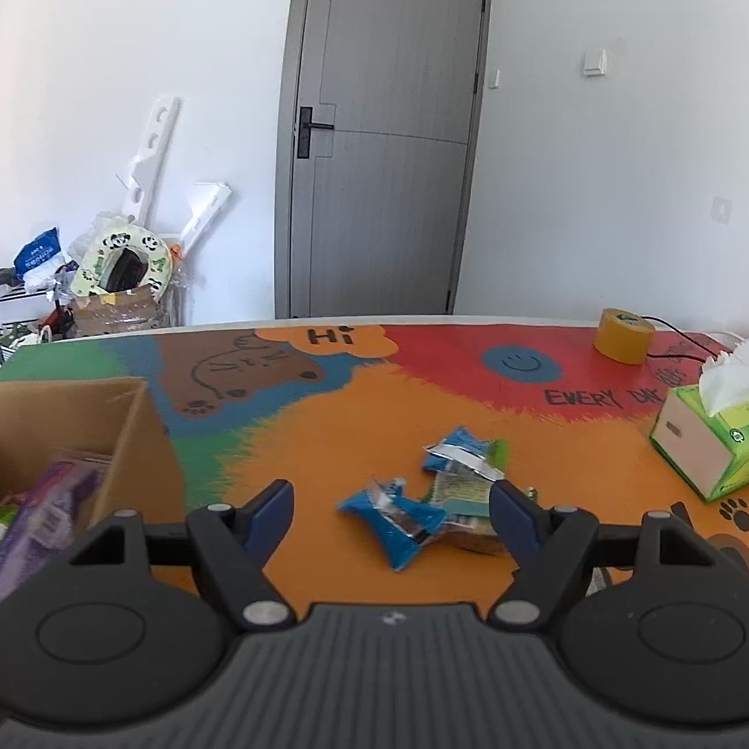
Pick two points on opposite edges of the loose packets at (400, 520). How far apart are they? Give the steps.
Actual size ~ 4.5 cm
Edges: (370, 487), (422, 544)
Size in pixels = sqrt((422 - 370)**2 + (544 - 487)**2) = 77 px
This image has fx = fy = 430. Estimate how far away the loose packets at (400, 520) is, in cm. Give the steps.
Depth = focal length * actual size / size in pixels = 430 * 4.5 / 77 = 25.1 cm
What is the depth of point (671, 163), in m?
0.734
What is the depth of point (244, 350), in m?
0.442
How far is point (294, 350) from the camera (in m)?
0.452
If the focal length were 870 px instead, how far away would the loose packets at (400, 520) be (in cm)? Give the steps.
Depth = focal length * actual size / size in pixels = 870 * 4.5 / 77 = 50.8 cm
